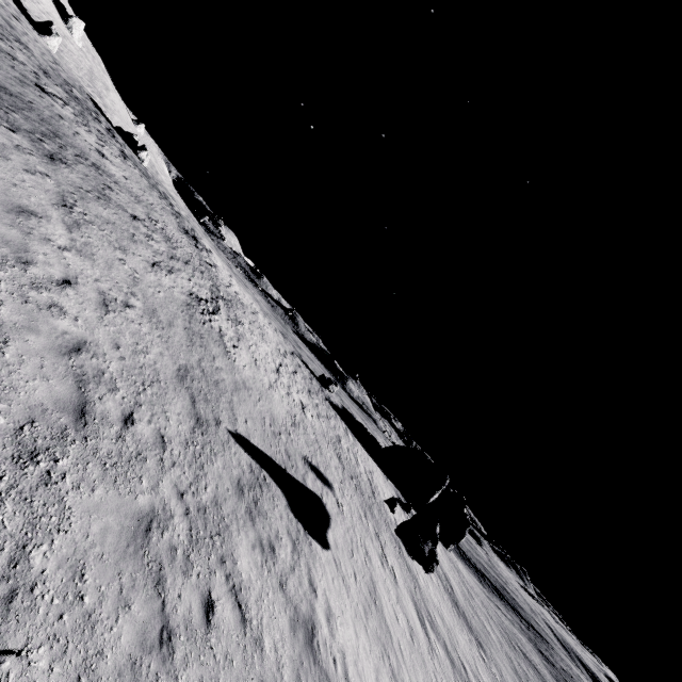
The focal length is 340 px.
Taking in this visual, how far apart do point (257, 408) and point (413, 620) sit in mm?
14571

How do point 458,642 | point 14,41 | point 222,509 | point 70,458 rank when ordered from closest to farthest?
point 70,458, point 222,509, point 14,41, point 458,642

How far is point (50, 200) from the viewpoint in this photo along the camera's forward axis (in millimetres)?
10023

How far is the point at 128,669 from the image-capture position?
465cm

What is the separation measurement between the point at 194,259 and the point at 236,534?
1700cm

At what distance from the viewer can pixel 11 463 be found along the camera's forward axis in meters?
4.92

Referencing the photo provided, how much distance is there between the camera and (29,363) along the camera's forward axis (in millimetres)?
6168

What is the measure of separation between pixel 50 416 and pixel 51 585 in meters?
2.72

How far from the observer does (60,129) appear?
14.1 metres

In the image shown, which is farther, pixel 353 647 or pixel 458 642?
pixel 458 642

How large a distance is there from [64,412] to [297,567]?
7.96 meters

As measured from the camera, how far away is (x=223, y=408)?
41.1 ft

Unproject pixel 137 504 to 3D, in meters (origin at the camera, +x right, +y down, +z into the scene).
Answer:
(-3.85, 3.10, 6.47)

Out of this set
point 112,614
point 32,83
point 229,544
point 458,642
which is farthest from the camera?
point 458,642

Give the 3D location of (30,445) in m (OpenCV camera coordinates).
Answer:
(-4.84, 1.64, 5.32)

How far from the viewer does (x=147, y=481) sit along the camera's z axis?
23.2ft

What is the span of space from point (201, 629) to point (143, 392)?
5.33 meters

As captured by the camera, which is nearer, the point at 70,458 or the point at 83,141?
the point at 70,458

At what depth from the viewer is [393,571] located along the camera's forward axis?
2038 cm

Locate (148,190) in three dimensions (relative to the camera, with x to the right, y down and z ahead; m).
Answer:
(-12.34, -9.67, 21.88)

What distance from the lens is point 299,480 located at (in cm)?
1519

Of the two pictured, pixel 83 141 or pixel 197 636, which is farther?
pixel 83 141

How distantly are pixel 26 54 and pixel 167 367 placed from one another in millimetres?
19869
